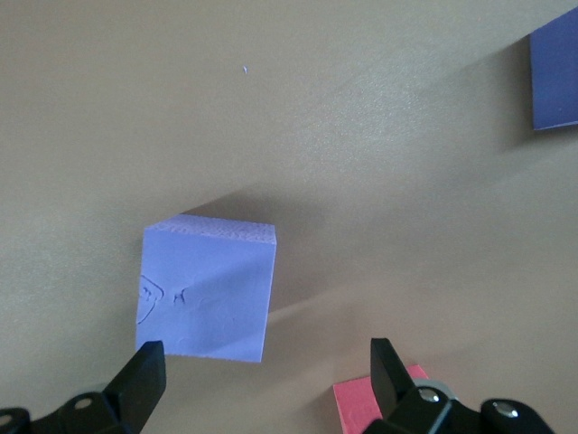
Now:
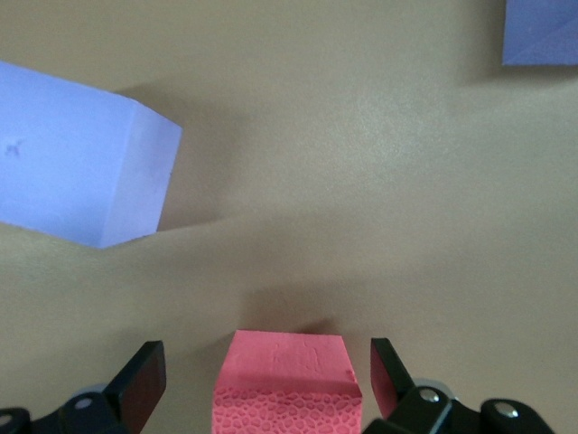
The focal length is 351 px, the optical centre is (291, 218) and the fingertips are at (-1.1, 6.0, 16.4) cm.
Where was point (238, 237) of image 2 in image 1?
[330, 306]
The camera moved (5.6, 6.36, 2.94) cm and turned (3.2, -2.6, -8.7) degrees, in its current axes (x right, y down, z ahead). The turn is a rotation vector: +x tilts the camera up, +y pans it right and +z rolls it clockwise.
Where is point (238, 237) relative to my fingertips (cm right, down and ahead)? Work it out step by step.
Same point in image 1: (330, 306)
Lens distortion: small
Corrected for the turn = (330, 306) rotated by (-3.2, 2.6, 8.7) degrees = (331, 334)
Disparity in y = 334 - 237 = 97 px
Pixels from centre = 334 - 218 = 116 px
Depth = (focal length · move down - pixels from centre · move ahead) / disparity = (351 · 6.36 - 116 · 2.94) / 97 = (2232.36 - 341.04) / 97 = 1891.32 / 97 = 19.5 cm
Right of the camera = (x - centre x) · depth / focal length = (238 - 291) · 19.5 / 351 = -2.9 cm
Down from the camera = (y - centre y) · depth / focal length = (237 - 218) · 19.5 / 351 = 1.1 cm
Offset = (right, down, depth) - fingertips = (-2.9, 1.1, 19.5) - (-1.1, 6.0, 16.4) = (-1.8, -4.9, 3.1) cm
Would closing now pinch that exact spot? no
